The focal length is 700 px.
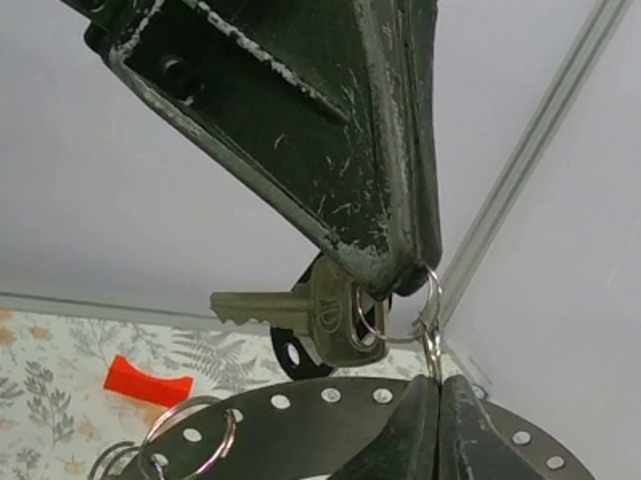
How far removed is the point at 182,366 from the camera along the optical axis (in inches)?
29.85

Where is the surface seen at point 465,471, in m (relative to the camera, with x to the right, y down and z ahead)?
(0.019, 0.030, 0.087)

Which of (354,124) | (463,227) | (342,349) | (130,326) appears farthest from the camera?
(463,227)

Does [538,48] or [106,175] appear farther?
[538,48]

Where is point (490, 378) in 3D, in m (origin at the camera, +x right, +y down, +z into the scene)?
(0.252, 0.204, 0.994)

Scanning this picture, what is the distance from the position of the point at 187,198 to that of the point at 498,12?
17.47 inches

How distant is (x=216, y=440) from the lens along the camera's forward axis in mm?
181

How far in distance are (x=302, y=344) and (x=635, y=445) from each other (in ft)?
2.40

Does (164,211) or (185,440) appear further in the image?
(164,211)

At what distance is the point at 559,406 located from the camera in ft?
2.86

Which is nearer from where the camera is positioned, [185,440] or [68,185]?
[185,440]

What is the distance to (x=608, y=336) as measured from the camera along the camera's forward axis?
32.44 inches

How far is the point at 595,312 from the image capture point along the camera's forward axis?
0.85 meters

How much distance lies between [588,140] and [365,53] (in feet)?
2.76

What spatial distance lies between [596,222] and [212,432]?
796mm

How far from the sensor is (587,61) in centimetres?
92.6

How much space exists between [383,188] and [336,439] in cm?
7.1

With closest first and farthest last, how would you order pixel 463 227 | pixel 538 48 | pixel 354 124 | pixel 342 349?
pixel 354 124 → pixel 342 349 → pixel 538 48 → pixel 463 227

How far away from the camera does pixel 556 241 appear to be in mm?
926

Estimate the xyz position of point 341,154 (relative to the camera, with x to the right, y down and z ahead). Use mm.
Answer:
(5, -17, 147)

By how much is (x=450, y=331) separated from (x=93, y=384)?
0.58 meters

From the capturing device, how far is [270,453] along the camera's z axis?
18.0 centimetres

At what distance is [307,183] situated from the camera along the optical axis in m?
0.15
